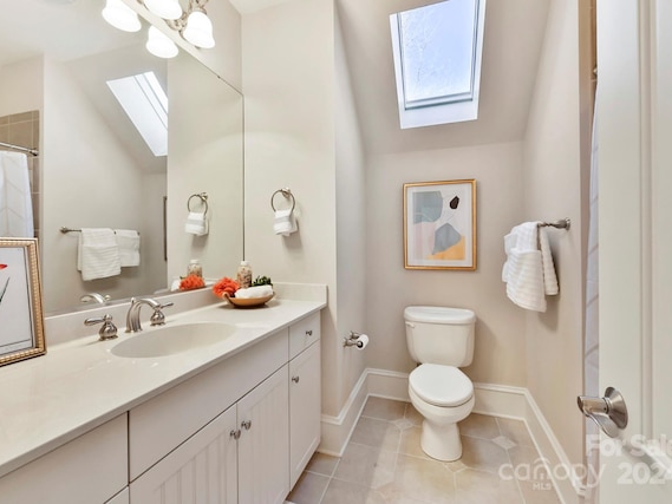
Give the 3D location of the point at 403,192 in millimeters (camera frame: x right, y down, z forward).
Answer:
(513, -453, 2234)

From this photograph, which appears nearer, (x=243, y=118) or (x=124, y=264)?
(x=124, y=264)

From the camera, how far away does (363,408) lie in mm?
2091

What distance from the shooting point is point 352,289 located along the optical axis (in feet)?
6.30

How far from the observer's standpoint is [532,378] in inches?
74.0

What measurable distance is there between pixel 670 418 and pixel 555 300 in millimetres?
1346

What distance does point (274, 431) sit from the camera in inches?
45.1

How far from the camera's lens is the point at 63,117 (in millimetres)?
994

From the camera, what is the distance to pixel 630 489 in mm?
439

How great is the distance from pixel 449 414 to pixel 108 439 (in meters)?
1.47

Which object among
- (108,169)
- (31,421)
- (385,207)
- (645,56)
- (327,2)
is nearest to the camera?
(645,56)

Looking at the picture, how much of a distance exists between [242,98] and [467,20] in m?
1.45

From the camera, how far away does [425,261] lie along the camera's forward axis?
7.21ft

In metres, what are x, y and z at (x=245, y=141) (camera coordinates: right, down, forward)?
(-0.58, -0.71, 1.83)

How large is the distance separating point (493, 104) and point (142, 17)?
1972mm

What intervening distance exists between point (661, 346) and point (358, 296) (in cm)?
173

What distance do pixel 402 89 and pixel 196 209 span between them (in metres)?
1.57

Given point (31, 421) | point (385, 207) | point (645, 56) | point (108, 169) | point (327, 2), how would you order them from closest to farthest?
point (645, 56) → point (31, 421) → point (108, 169) → point (327, 2) → point (385, 207)

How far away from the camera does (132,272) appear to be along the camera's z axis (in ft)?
4.03

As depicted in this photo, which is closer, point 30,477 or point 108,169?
point 30,477

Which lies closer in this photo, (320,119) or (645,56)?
(645,56)

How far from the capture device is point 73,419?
20.2 inches

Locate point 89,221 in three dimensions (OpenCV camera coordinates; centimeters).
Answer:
(-93, -12, 106)
